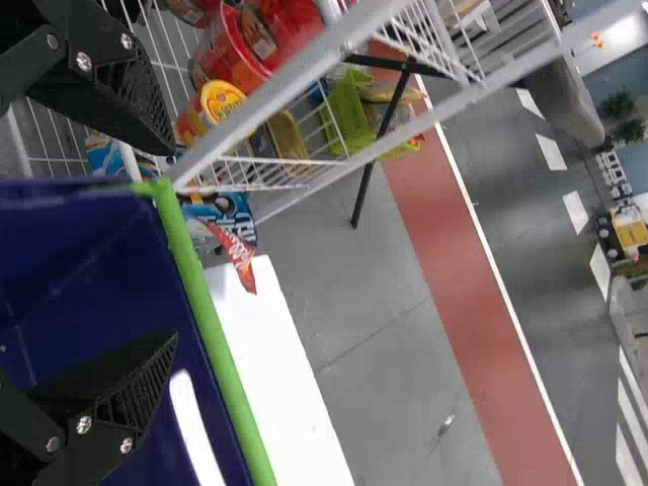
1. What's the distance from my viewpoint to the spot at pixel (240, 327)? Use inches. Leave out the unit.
26.1
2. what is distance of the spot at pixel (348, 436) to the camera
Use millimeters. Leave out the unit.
1059
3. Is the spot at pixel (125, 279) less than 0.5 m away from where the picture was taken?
yes
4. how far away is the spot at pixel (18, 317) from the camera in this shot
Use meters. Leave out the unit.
0.411
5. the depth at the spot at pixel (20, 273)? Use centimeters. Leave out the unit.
30.9
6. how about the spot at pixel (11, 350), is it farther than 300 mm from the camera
yes
